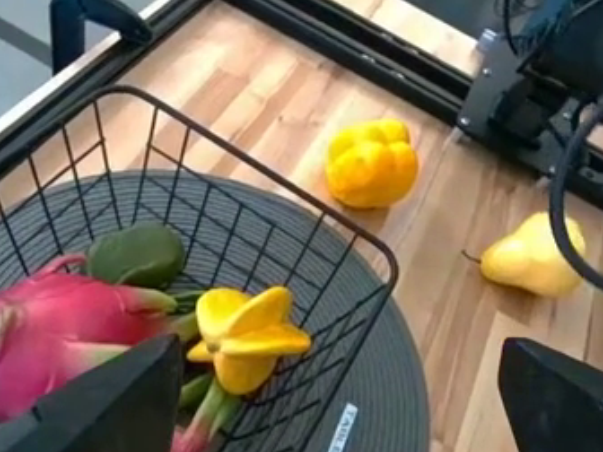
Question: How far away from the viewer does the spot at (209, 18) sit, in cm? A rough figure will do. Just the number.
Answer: 65

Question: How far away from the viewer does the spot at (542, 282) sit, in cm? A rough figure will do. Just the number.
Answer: 51

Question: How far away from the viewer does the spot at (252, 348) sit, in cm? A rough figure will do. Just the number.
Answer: 35

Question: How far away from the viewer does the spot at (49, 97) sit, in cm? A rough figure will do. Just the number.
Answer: 50

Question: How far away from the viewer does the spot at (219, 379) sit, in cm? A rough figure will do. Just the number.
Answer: 36

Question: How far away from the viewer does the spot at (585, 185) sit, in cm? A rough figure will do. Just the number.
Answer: 64

